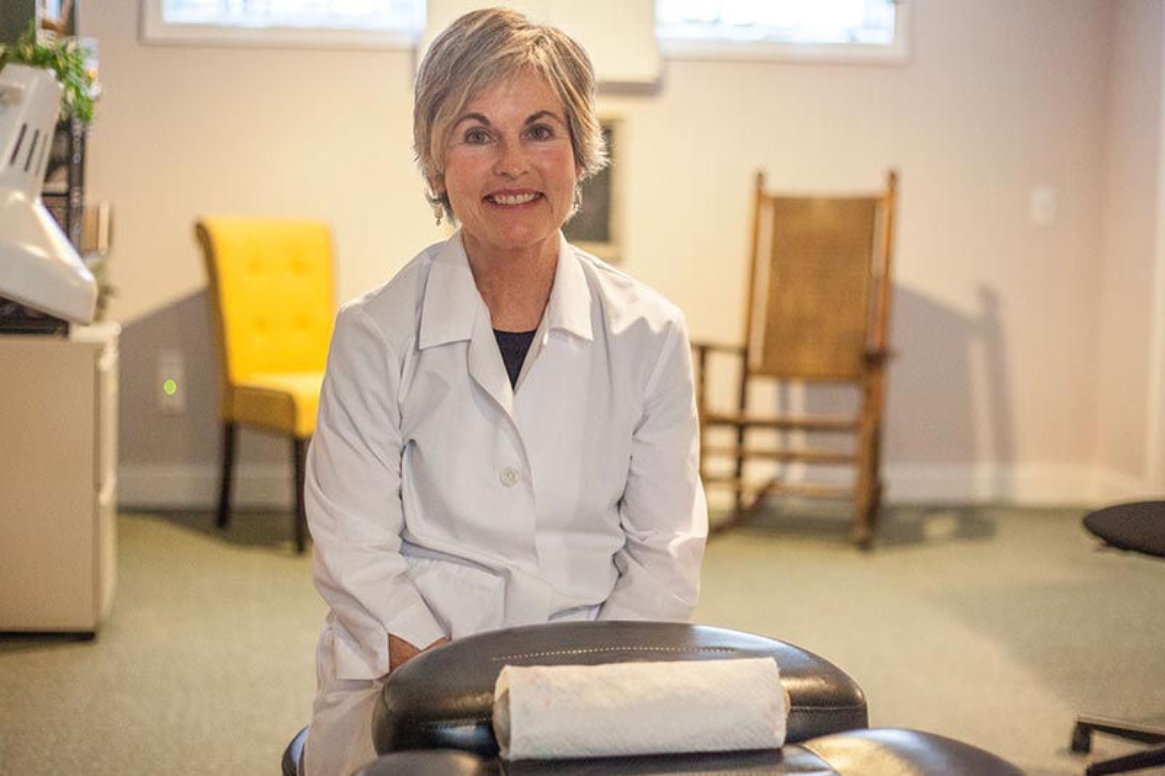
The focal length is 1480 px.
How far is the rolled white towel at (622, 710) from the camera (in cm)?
111.3
